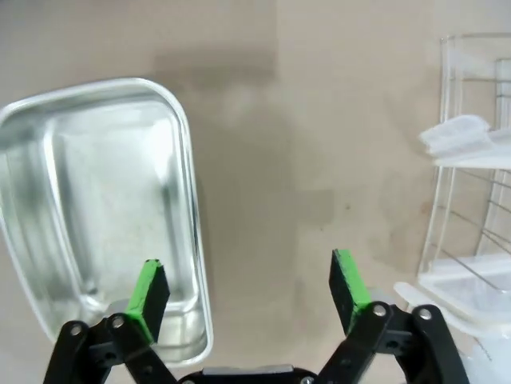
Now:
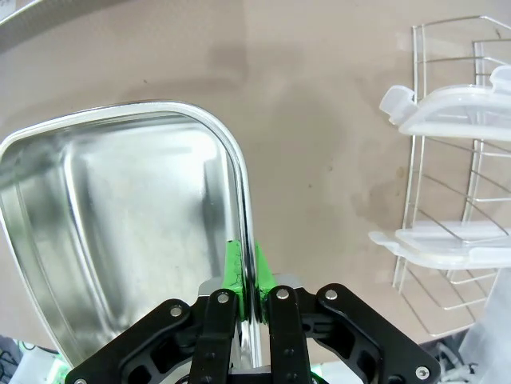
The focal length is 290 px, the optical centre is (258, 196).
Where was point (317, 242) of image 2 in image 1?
[326, 292]
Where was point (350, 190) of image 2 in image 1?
[369, 232]
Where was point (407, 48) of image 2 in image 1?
[436, 62]
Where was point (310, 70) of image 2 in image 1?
[331, 82]
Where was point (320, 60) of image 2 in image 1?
[343, 69]
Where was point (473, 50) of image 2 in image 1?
[497, 69]
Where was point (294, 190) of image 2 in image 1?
[303, 235]
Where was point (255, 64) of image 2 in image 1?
[261, 69]
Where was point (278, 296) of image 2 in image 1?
on the gripper
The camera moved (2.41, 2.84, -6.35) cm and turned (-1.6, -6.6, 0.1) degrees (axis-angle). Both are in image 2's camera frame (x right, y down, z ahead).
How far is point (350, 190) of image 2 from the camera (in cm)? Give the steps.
Match in image 1: (369, 232)
Lens distortion: too large to triangulate
Depth by eye ≈ 27.5 cm
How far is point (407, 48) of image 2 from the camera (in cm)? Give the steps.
Match in image 1: (436, 62)
Lens distortion: too large to triangulate
Depth by eye ≈ 23.2 cm
